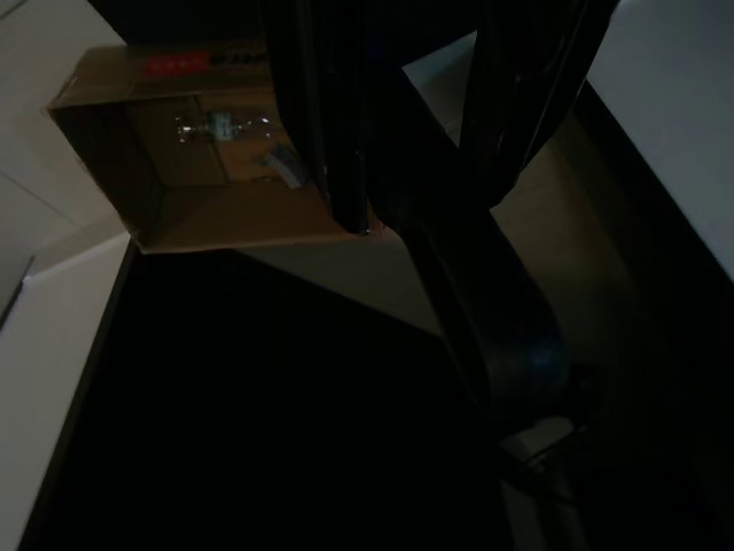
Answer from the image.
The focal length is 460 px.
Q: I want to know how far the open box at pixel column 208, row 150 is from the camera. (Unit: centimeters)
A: 76.5 cm
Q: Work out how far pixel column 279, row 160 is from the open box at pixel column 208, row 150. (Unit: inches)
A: 5.0 in
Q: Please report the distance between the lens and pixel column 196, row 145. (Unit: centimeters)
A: 75.7 cm
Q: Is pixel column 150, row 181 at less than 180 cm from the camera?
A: yes
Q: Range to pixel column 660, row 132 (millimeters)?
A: 526 mm
